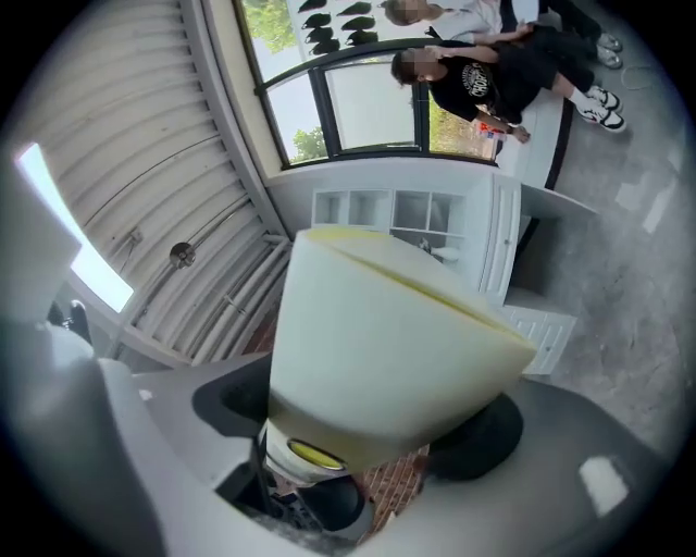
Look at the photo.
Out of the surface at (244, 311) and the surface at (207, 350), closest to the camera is the surface at (207, 350).
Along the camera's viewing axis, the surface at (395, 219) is 1.10 meters out.
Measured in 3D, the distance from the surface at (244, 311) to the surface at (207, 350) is 0.50 meters.
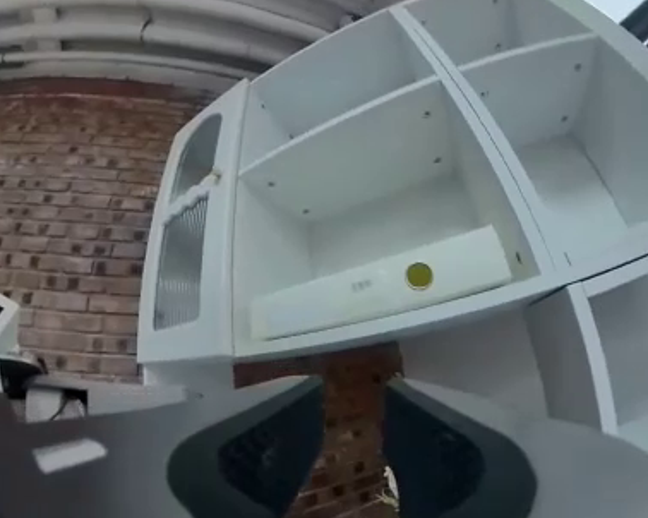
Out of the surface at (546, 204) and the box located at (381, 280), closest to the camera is the box located at (381, 280).
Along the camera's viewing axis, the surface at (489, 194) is 0.29 meters out.
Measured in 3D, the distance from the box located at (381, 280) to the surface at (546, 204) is 0.39 meters.
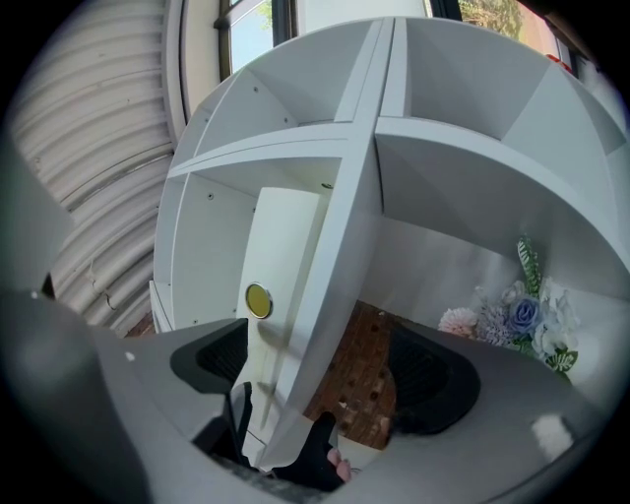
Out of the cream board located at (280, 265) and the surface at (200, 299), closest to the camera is the cream board located at (280, 265).
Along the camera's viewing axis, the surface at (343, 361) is 0.57 meters out.
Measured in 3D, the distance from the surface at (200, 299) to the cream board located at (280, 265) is 0.35 meters.
